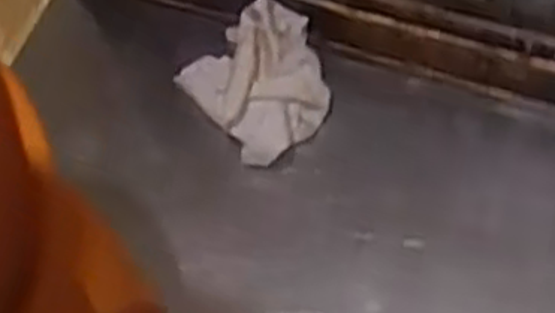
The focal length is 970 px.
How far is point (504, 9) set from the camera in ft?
1.927

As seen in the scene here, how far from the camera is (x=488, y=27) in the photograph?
0.606m

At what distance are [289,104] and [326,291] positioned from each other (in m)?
0.127

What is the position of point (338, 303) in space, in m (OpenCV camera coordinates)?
(0.037, 0.089, 0.586)

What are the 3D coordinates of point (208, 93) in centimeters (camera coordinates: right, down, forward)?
(-4.7, -4.3, 66.5)

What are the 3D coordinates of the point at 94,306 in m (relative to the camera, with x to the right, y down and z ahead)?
(-0.076, 0.062, 0.401)

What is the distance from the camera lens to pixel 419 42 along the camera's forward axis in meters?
0.649

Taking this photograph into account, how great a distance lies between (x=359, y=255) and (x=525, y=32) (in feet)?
0.560

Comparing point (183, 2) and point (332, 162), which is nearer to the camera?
point (332, 162)

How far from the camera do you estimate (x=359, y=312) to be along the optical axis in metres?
0.580

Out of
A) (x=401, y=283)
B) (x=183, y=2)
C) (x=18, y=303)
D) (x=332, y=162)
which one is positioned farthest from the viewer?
(x=183, y=2)

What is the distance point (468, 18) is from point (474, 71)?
0.049m

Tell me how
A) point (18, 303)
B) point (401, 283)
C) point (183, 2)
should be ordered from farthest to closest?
1. point (183, 2)
2. point (401, 283)
3. point (18, 303)

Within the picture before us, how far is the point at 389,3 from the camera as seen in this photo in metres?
0.628

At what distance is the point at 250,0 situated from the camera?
0.689 m

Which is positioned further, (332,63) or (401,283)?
(332,63)

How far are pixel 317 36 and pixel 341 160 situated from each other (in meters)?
0.099

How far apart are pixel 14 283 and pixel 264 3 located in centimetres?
35.1

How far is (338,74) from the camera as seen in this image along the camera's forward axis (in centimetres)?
70.5

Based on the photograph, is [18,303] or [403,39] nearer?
[18,303]

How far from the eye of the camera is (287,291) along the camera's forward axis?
0.601 metres

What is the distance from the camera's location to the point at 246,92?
0.653 m

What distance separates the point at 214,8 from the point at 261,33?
61 millimetres
